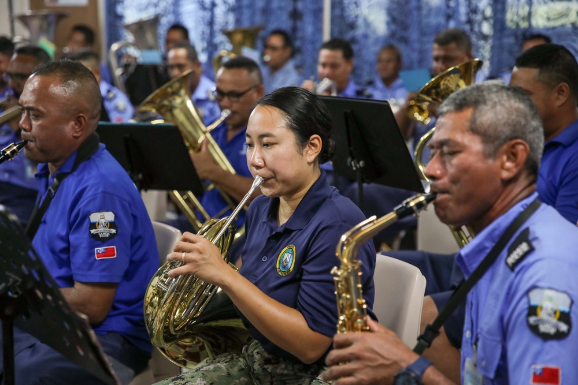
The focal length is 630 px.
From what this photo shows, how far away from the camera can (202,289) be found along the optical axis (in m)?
1.98

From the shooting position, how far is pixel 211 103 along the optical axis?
236 inches

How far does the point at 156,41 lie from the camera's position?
7336 millimetres

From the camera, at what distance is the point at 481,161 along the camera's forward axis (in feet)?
4.41

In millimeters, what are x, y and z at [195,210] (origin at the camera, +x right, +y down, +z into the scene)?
(-580, 111, 3941)

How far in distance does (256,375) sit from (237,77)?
2.50 meters

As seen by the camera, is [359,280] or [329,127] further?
[329,127]

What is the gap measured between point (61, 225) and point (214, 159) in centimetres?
161

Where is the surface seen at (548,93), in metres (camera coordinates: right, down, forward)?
(1.10, -0.42, 2.68)

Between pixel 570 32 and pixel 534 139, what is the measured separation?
4.79 m

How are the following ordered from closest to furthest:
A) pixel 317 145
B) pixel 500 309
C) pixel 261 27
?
pixel 500 309
pixel 317 145
pixel 261 27

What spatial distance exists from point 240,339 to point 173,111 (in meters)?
2.20

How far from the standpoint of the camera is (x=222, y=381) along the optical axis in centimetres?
194

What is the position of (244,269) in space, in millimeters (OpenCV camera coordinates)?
(-139, 242, 1996)

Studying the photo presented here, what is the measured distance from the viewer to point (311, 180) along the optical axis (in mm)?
1995

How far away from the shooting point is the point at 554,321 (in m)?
1.18

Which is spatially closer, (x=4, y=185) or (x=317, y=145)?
(x=317, y=145)

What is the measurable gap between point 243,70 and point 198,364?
2.39m

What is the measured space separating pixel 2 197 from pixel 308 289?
321 cm

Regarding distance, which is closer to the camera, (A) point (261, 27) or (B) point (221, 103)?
(B) point (221, 103)

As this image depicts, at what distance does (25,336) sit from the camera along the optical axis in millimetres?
2225

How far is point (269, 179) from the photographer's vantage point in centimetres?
194

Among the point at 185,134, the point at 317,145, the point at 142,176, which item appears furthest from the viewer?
the point at 185,134
